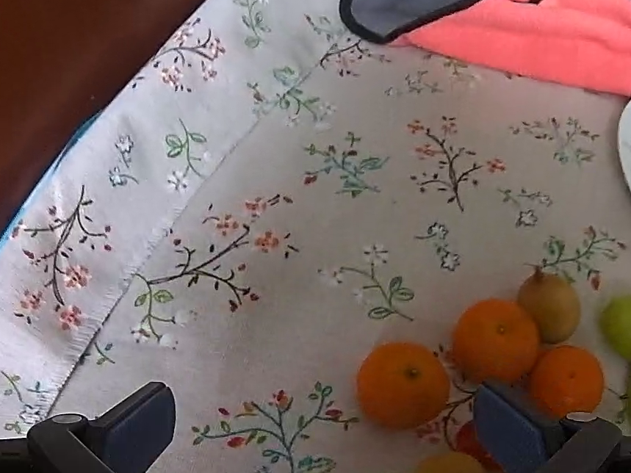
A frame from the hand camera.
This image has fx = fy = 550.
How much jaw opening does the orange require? about 3.3 centimetres
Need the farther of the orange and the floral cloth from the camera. the floral cloth
